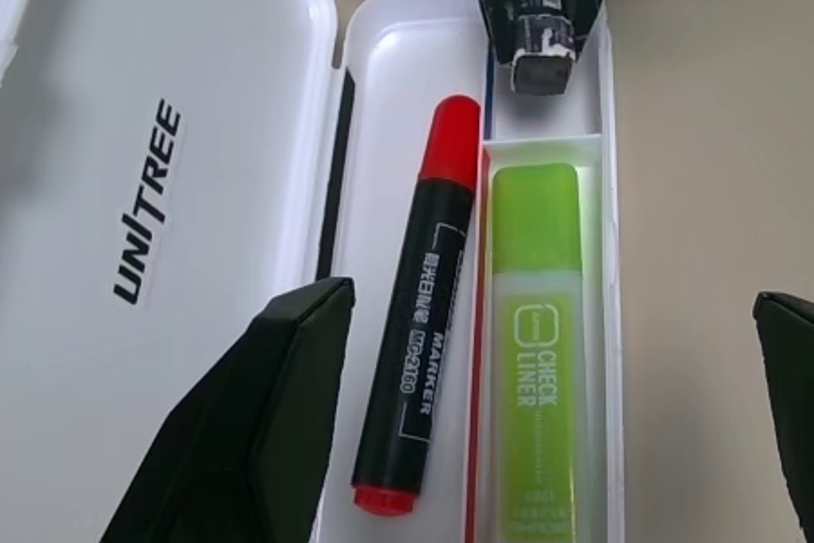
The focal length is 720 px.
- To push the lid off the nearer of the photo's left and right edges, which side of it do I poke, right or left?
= right
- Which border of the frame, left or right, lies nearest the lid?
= left
